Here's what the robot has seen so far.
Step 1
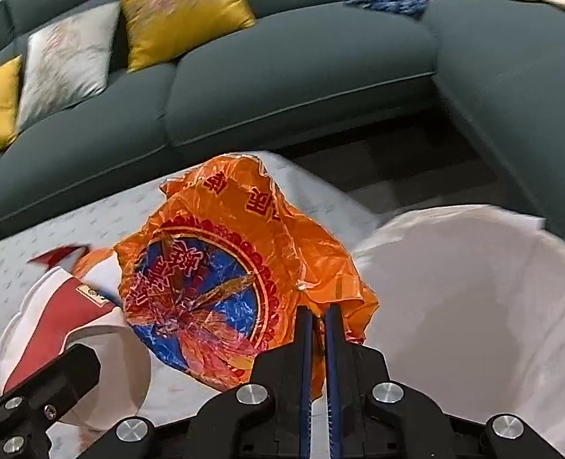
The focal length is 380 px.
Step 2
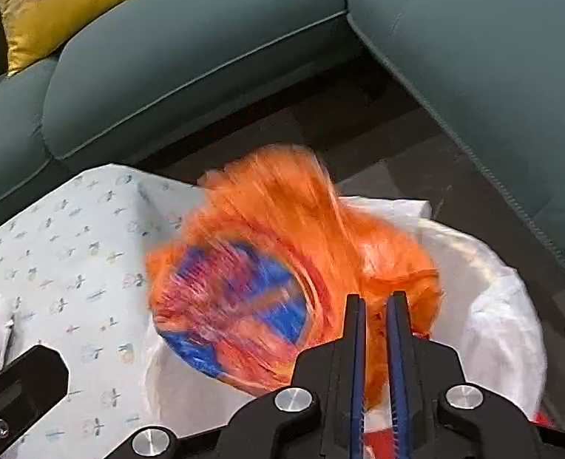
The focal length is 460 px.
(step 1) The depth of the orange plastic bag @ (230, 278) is 15.4 cm.
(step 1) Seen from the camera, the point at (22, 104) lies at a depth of 110.6 cm.
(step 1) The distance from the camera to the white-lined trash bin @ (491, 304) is 40.6 cm.
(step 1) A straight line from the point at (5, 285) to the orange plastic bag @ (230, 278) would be 57.1 cm long.
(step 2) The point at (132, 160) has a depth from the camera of 95.2 cm.
